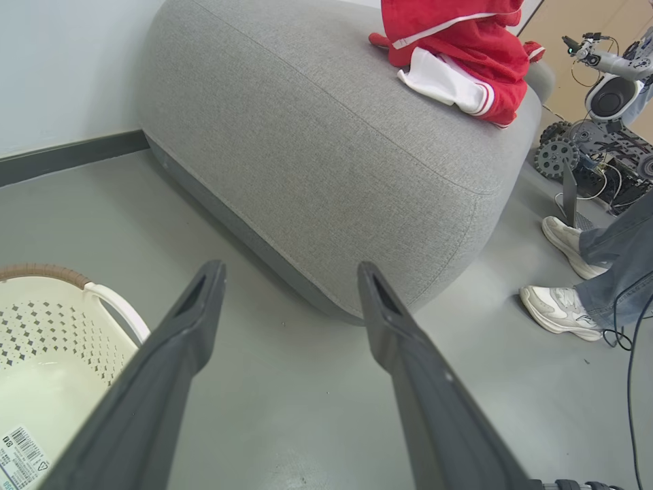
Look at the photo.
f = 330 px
Input: The spot at pixel (626,396) is less than 120 cm from camera, true?
Output: Yep
Input: 20 cm — is the grey seat at pixel (313,150) closer than that to the camera?
Output: Nope
Input: What's the depth to the spot at pixel (256,457) (cm)? Round it.
Output: The spot at pixel (256,457) sits about 39 cm away.
Input: Which is the more faraway one, the spot at pixel (171,211) or the spot at pixel (56,55)?
Output: The spot at pixel (171,211), it's more distant.
Input: How far does the camera sit from the spot at pixel (363,454) (cm)? Round it.
Output: About 45 cm from the camera.
Input: how far between the spot at pixel (198,88) and the grey seat at pixel (313,150)
(in cm) Round it.
Output: It comes to 19 cm.
